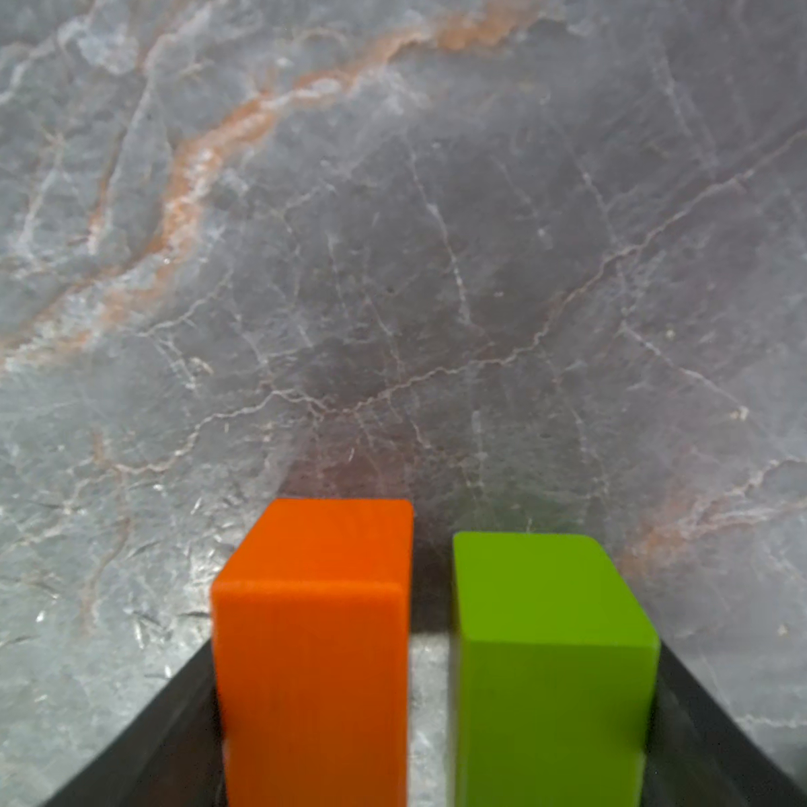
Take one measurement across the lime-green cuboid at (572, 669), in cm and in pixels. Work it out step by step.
Actual size: about 2.9 cm
Edge pixels: (455, 669), (656, 670)
Size in the image = sqrt((656 - 455)^2 + (670 - 669)^2) = 201 px
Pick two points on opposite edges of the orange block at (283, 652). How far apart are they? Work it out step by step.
Actual size: about 2.9 cm
Edge pixels: (214, 652), (408, 654)
Size in the image = sqrt((408 - 214)^2 + (654 - 652)^2) = 194 px
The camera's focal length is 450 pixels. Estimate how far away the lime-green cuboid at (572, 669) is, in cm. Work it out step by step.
Distance = focal length * actual size / size in the image = 450 * 2.9 / 201 = 6.5 cm
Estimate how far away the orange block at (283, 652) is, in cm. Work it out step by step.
Distance = focal length * actual size / size in the image = 450 * 2.9 / 194 = 6.7 cm
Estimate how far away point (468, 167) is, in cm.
8.5
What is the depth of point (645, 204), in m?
0.086
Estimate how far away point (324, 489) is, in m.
0.097
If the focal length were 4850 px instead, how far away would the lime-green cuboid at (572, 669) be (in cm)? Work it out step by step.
Distance = focal length * actual size / size in the image = 4850 * 2.9 / 201 = 70.0 cm
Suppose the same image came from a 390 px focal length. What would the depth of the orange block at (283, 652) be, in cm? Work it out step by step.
Distance = focal length * actual size / size in the image = 390 * 2.9 / 194 = 5.8 cm
